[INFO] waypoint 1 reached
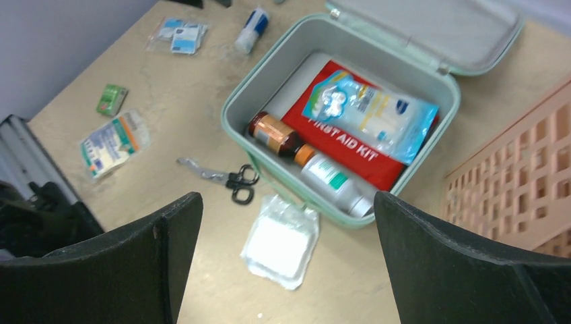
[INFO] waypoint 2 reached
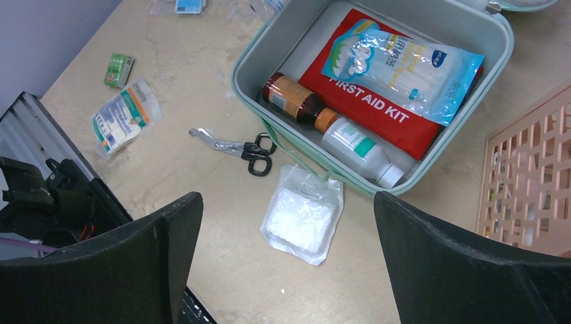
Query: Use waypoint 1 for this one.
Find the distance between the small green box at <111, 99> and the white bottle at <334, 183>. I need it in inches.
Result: 17.2 in
